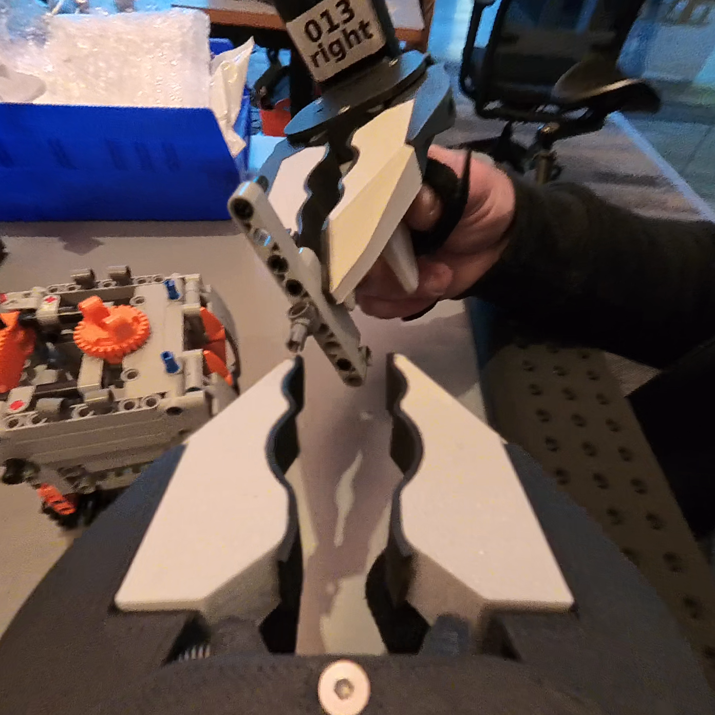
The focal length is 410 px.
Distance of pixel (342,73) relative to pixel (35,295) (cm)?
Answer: That's roughly 18.8 cm.
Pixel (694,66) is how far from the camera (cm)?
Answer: 343.8 cm, roughly.
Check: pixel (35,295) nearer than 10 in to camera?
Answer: yes
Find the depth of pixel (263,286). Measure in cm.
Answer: The camera is 37.1 cm from pixel (263,286).
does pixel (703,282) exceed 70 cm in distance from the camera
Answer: no
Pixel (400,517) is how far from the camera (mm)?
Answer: Around 73 mm.
